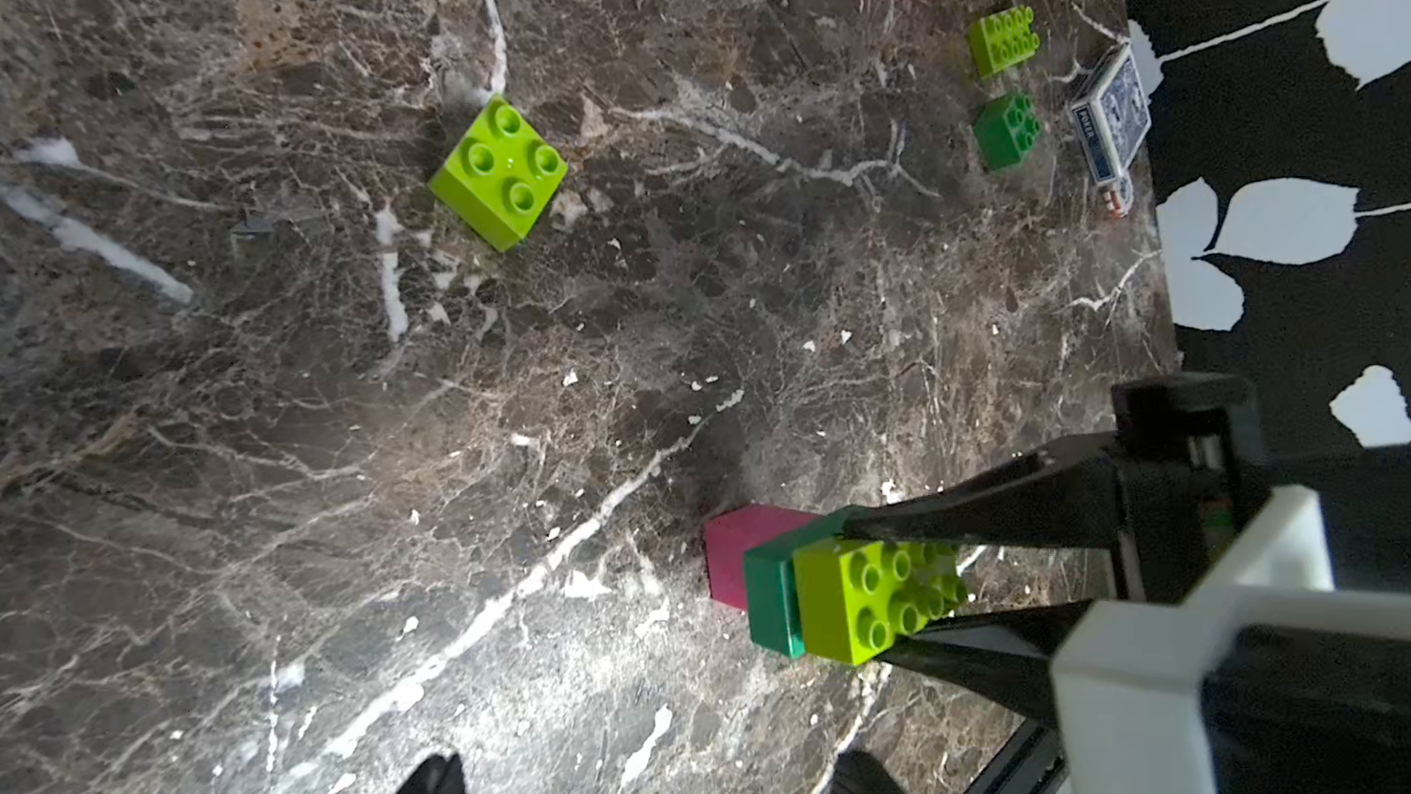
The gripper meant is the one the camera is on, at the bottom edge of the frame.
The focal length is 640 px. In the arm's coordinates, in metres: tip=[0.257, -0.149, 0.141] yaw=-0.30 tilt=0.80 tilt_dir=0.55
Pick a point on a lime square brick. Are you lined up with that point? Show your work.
Lime square brick: at (503, 172)
Where the gripper would land if it went straight down: (406, 627)
Error right in the image: about 0.019 m
Error up in the image: about 0.134 m
Image right, in the arm's axes = (cos(yaw), sin(yaw)) = (cos(-0.30), sin(-0.30)) = (0.955, -0.296)
Image up, in the arm's axes = (-sin(yaw), cos(yaw)) = (0.296, 0.955)
Move = error right * image right + error up * image up = 0.019 * (0.955, -0.296) + 0.134 * (0.296, 0.955) = (0.058, 0.122) m
Target = tip + move = (0.257, -0.149) + (0.058, 0.122) = (0.315, -0.027) m
Length of the move = sqrt(0.058^2 + 0.122^2) = 0.135 m
Lined up (within 0.02 m)? 0.135 >= 0.02, so no
